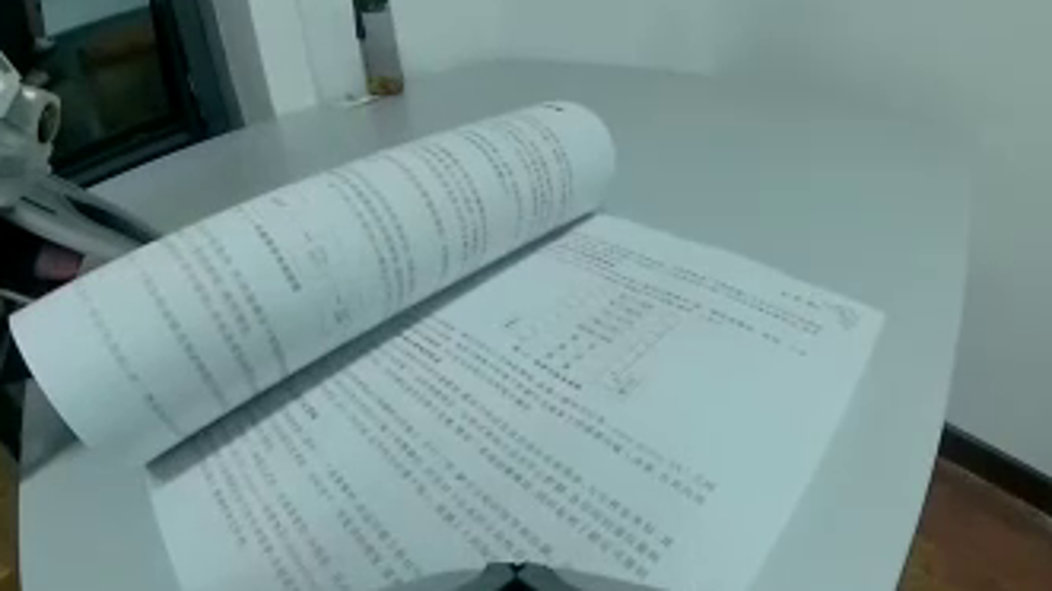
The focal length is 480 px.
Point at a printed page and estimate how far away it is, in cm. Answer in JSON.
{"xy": [157, 344], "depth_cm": 14.1}
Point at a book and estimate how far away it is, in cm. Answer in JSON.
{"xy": [411, 360], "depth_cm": 20.0}
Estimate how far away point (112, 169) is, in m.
1.16
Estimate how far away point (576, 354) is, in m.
0.19
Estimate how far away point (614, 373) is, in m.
0.18
